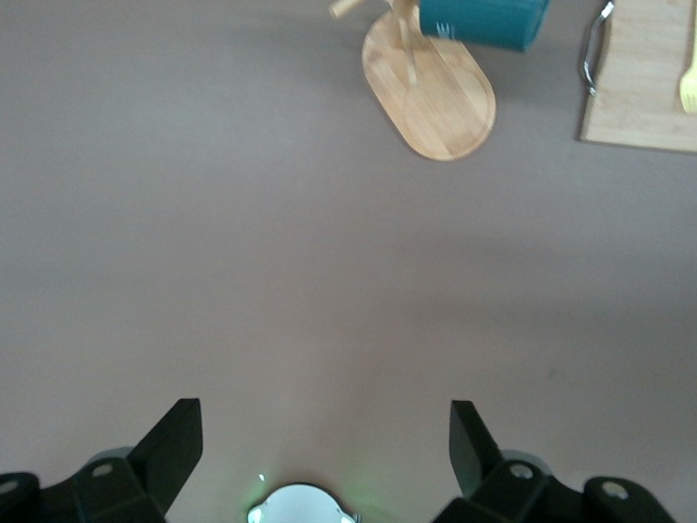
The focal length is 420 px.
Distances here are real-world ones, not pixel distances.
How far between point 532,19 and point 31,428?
93.4 cm

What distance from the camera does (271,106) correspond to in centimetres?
60.4

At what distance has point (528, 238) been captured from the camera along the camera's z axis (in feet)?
2.074

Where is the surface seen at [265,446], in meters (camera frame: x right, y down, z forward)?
(-0.148, 0.307, 0.716)

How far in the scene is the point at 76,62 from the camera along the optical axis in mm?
598

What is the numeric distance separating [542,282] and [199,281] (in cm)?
53.2

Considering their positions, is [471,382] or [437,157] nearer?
[437,157]

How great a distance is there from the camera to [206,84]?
0.600 metres

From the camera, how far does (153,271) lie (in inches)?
25.93

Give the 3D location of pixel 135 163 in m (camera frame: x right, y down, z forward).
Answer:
(-0.322, -0.152, 0.625)

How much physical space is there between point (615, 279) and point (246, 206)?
0.573 meters

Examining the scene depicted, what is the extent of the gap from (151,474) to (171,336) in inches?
24.18

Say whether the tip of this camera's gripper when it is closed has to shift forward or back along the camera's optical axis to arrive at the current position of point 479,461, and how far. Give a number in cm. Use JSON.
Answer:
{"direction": "back", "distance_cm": 4.9}

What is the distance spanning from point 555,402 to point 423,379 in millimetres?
222

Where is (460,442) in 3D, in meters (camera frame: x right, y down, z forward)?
(0.035, 0.058, 0.138)

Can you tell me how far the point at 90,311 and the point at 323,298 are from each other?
0.378 m

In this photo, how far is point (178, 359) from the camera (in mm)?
688

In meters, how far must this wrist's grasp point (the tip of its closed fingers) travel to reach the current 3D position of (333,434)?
0.587

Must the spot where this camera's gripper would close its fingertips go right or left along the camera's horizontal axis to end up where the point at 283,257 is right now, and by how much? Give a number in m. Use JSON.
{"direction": "left", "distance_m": 0.094}

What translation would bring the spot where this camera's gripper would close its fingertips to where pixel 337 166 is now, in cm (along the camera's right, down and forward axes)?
(-1.1, -20.9, 45.4)

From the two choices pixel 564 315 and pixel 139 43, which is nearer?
pixel 139 43

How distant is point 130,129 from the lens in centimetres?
61.5

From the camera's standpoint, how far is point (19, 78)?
1.984ft

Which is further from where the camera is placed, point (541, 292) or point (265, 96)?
point (541, 292)

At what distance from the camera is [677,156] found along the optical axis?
0.602m
